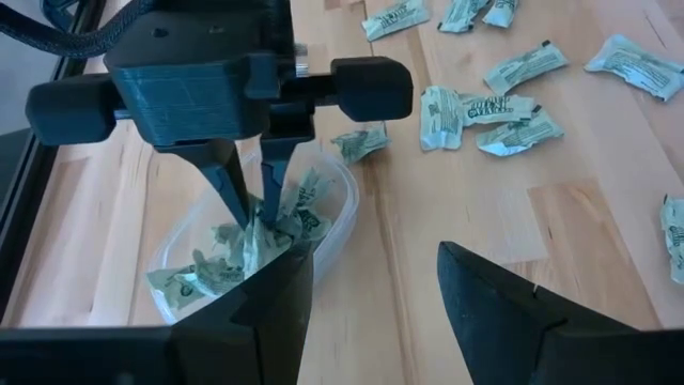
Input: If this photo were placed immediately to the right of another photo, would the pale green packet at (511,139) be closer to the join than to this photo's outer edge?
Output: no
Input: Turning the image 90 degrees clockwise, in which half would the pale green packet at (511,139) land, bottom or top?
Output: bottom
